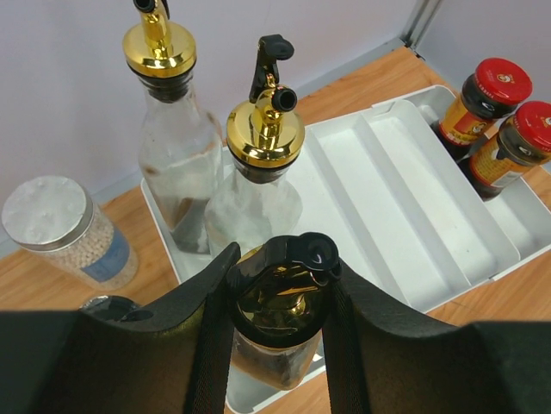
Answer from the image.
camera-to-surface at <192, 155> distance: 22 cm
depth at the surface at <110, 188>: 42 cm
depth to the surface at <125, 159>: 41 cm
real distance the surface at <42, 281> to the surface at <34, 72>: 22 cm
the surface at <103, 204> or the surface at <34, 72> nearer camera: the surface at <34, 72>
